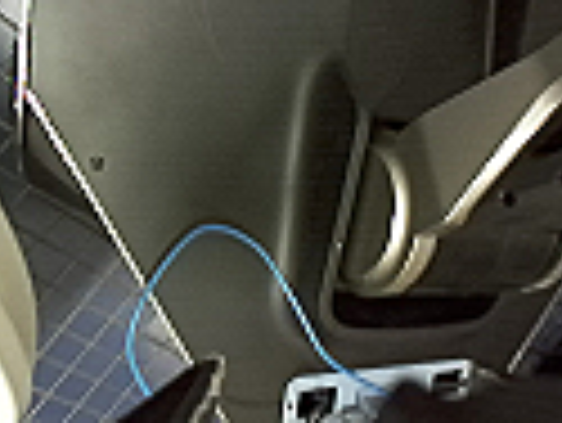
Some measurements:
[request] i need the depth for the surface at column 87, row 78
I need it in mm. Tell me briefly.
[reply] From the lens, the surface at column 87, row 78 is about 263mm away.
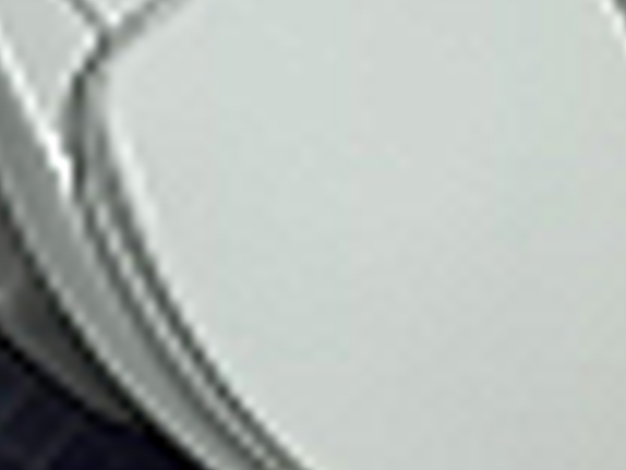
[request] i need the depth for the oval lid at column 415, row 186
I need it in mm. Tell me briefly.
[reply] From the lens, the oval lid at column 415, row 186 is about 598mm away.
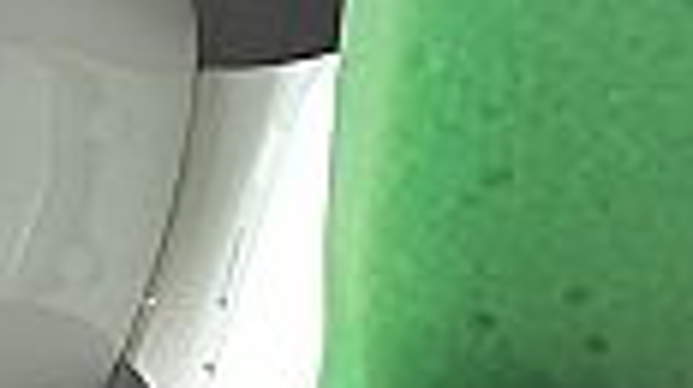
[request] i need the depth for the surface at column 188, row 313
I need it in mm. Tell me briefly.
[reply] From the lens, the surface at column 188, row 313 is about 333mm away.
